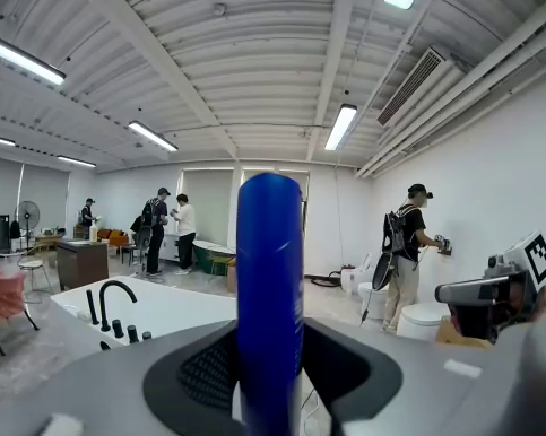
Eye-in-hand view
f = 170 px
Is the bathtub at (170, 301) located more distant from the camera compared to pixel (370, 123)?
No
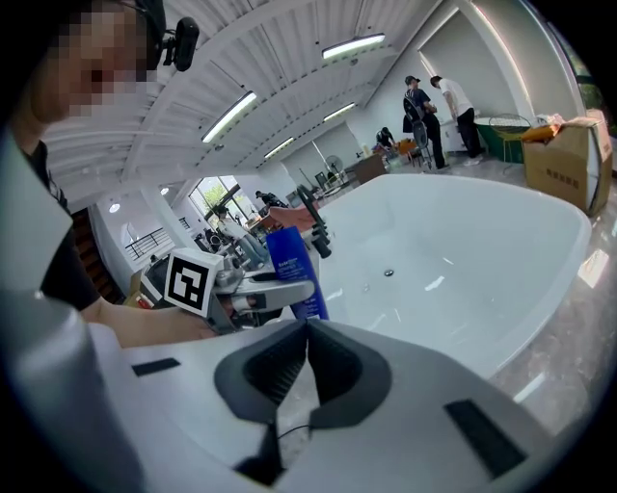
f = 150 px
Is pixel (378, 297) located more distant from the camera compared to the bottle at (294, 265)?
Yes
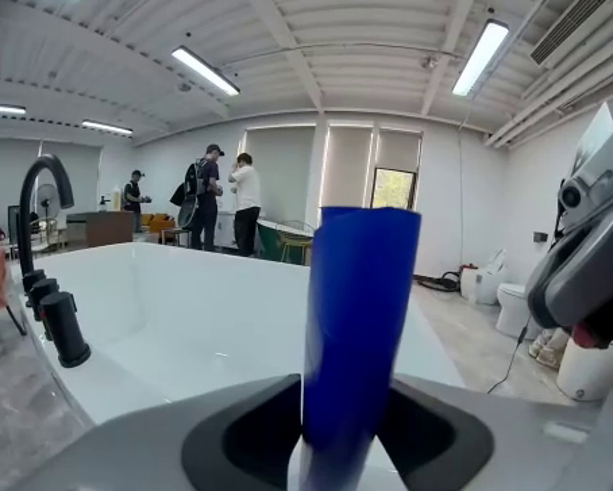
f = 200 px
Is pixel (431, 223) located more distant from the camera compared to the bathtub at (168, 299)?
Yes
